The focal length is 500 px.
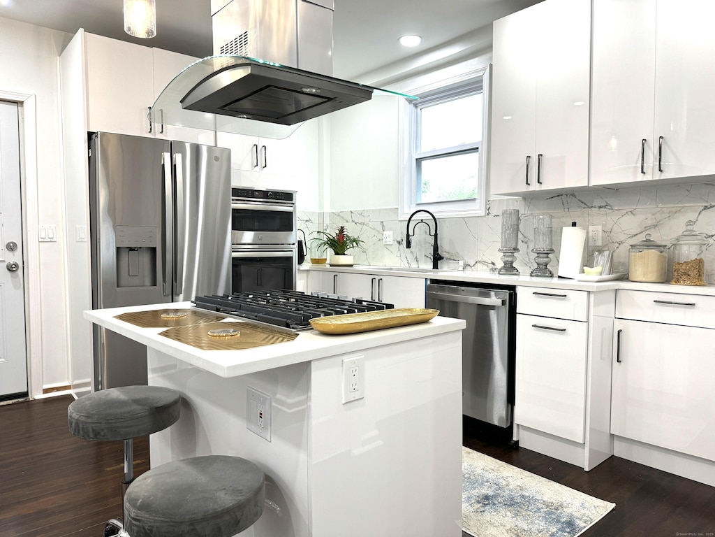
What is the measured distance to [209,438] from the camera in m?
1.76

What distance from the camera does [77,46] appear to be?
334 cm

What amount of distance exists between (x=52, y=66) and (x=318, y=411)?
3.77m

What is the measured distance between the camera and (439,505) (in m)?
1.69

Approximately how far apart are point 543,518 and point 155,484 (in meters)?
1.66

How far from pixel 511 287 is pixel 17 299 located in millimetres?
3528

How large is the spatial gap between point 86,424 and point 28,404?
2.55 meters

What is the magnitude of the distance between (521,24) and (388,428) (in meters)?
2.73

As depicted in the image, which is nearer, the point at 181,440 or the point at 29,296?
the point at 181,440

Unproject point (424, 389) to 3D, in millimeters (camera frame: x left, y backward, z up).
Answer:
(-216, -1621, -393)

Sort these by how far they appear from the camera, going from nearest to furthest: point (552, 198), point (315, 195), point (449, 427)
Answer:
point (449, 427) < point (552, 198) < point (315, 195)

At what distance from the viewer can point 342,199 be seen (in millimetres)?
5078

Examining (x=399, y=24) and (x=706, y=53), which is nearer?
(x=706, y=53)

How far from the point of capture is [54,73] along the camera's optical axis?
375 cm

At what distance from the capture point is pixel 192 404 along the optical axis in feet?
6.09

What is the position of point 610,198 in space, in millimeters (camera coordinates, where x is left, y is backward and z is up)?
(-1546, -3051, 424)

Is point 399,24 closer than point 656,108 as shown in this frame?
No

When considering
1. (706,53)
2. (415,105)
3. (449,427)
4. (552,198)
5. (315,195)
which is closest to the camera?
(449,427)

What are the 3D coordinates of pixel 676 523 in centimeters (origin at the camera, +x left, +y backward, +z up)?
(-134, -209, -107)

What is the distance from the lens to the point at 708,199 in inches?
105

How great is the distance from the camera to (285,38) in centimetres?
176

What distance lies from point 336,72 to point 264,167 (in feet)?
3.88

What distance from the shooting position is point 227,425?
1.65m
